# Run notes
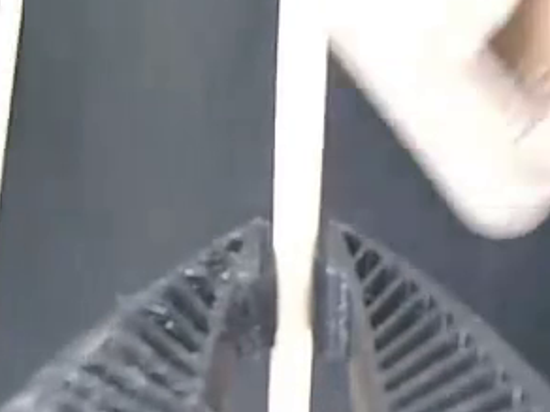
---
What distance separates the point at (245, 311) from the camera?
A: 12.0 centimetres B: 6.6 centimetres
A
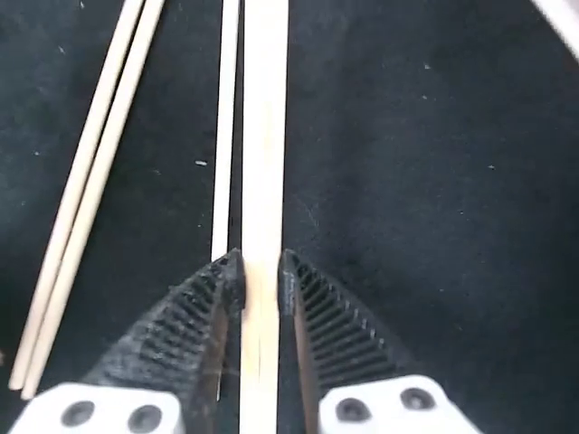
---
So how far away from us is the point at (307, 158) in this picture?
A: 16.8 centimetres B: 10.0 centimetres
A
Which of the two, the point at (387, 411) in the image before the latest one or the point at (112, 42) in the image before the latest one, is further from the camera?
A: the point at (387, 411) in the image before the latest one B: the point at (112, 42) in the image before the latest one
B
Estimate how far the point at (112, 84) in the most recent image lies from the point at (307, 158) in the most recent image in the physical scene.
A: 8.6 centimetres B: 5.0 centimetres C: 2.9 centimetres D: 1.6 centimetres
A
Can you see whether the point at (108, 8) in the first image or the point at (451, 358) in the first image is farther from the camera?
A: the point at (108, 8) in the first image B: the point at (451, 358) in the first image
A
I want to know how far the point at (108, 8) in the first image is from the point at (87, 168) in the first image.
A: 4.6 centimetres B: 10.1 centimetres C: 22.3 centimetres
A
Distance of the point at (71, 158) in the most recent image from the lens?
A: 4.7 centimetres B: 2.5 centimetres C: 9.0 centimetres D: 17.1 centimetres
D
